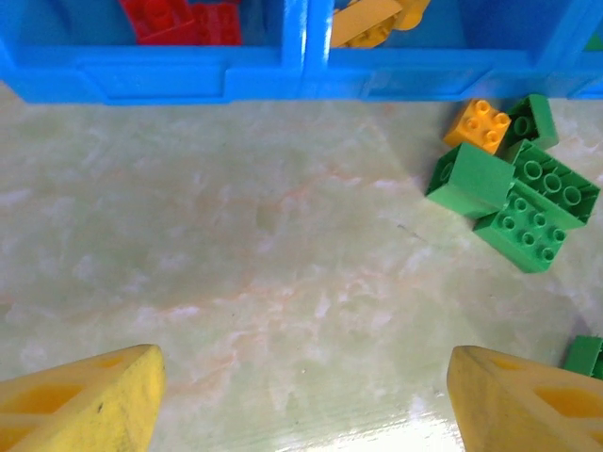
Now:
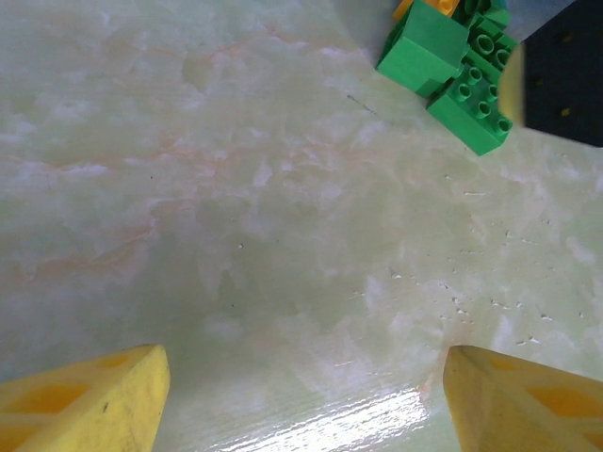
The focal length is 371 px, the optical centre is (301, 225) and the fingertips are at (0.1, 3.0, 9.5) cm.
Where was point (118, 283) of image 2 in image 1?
[209, 405]
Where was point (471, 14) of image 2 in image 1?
[520, 136]
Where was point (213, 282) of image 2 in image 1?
[281, 402]
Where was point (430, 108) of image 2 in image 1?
[476, 231]
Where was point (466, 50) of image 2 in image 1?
[513, 181]
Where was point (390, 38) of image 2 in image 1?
[439, 166]
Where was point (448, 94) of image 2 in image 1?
[494, 226]
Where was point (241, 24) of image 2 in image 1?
[305, 168]
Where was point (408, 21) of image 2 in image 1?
[456, 162]
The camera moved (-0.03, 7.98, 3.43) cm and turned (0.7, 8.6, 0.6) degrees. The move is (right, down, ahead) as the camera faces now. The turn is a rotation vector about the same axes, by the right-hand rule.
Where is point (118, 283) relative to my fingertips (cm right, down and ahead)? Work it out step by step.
Match in image 1: (209, 405)
Lens distortion: small
Without the rotation = (209, 405) rotated by (-0.7, -8.6, -0.6) degrees = (148, 421)
Parallax in y = 421 - 283 = 138 px
Pixels from centre = 421 - 225 = 196 px
Depth = (focal length · move down - pixels from centre · move ahead) / parallax = (371 · 7.98 - 196 · 3.43) / 138 = (2960.58 - 672.28) / 138 = 2288.3 / 138 = 16.6 cm
Right of the camera = (x - centre x) · depth / focal length = (118 - 301) · 16.6 / 371 = -8.2 cm
Down from the camera = (y - centre y) · depth / focal length = (283 - 225) · 16.6 / 371 = 2.6 cm
Offset = (right, down, depth) - fingertips = (-8.2, 2.6, 16.6) - (0.1, 3.0, 9.5) = (-8.3, -0.4, 7.1) cm
If I closed now, would that point be between the fingertips? no
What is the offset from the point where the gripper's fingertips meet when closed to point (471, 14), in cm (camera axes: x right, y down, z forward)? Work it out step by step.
Match in image 1: (520, 136)
Lens distortion: small
Without the rotation = (520, 136) rotated by (-0.7, -8.6, -0.6) degrees = (449, 145)
Parallax in y = 145 - 14 = 131 px
Pixels from centre = 145 - 225 = -80 px
Depth = (focal length · move down - pixels from centre · move ahead) / parallax = (371 · 7.98 - (-80) · 3.43) / 131 = (2960.58 - (-274.4)) / 131 = 3234.98 / 131 = 24.7 cm
Right of the camera ≈ 11.5 cm
Down from the camera ≈ -14.2 cm
Offset = (right, down, depth) - fingertips = (11.5, -14.2, 24.7) - (0.1, 3.0, 9.5) = (11.4, -17.2, 15.2) cm
If I closed now, would that point be between the fingertips? no
